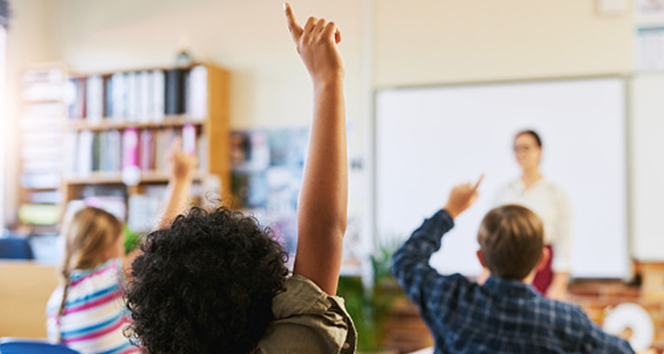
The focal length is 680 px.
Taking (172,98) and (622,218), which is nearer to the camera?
(622,218)

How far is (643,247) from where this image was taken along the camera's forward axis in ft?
11.7

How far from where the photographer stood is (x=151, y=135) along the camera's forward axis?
16.3 ft

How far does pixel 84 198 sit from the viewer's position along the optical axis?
205 inches

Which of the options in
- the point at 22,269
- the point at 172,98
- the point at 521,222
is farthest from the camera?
the point at 172,98

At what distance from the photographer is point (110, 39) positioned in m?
5.38

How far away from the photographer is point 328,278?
758 mm

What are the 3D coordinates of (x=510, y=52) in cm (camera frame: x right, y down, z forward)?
(101, -71, 385)

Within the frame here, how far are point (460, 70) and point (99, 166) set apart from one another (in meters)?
2.81

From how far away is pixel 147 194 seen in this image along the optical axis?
5.04m

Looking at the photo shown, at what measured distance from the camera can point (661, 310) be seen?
3576 mm

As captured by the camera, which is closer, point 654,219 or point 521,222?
point 521,222

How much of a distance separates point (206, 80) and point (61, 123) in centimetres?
134

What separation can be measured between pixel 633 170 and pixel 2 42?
4.58m

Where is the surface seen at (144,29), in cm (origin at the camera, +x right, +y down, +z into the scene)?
(-145, -114, 527)

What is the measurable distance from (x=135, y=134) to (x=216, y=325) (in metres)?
4.57

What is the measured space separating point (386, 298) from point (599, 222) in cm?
126

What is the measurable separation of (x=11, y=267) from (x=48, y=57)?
3782 millimetres

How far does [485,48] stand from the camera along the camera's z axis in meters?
3.90

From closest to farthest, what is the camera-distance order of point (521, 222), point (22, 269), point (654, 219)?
point (521, 222) → point (22, 269) → point (654, 219)

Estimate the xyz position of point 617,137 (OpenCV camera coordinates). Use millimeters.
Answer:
(1513, -211, 3607)

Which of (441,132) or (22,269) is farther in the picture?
(441,132)

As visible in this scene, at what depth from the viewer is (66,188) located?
16.9 ft
